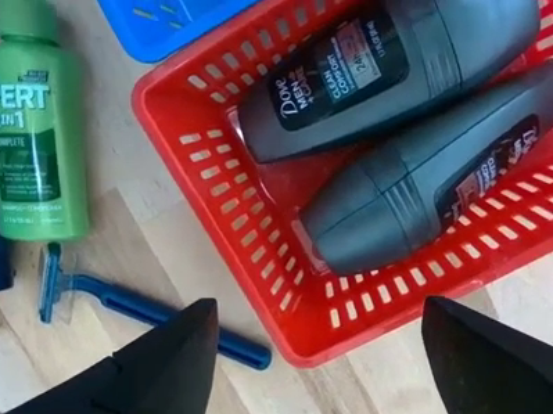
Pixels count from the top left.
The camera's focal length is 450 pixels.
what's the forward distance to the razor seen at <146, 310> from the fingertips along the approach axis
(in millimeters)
93 millimeters more.

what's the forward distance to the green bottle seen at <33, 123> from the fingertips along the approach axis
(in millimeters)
89 millimeters more.

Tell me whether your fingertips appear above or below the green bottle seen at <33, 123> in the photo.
In the photo, the fingertips are below the green bottle seen at <33, 123>.

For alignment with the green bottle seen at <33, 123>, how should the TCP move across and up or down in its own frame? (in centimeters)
It's 11.2 centimeters to the left and 3.8 centimeters up.

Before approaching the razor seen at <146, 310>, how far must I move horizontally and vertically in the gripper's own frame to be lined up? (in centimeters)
To center the razor seen at <146, 310> on the tool axis, the gripper moves 7.7 centimeters to the left and 4.8 centimeters down.

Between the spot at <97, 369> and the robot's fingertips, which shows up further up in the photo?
In the photo, the robot's fingertips appear further up.

